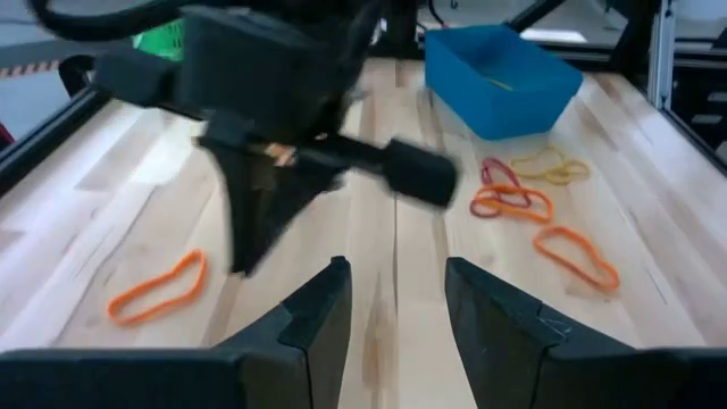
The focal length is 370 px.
How far is pixel (x=397, y=86) from me, looking through this camera? [centimetres] Number only.
=> 51.3
How far back is pixel (x=211, y=269) relative to pixel (x=479, y=342), as seen by the camera? [centimetres] Number only.
=> 20.4
delta depth pixel (x=81, y=131) vs pixel (x=307, y=17)? [centimetres] Number only.
=> 24.2
Tell me if pixel (x=634, y=324) is farther away than pixel (x=510, y=31). Yes or no?
=> No.
How far is pixel (x=81, y=131) from pixel (x=479, y=342)? [centimetres] Number only.
=> 48.9
Please determine how far apart pixel (x=211, y=269) and pixel (x=397, y=86) are. [centimetres] Number only.
=> 35.4
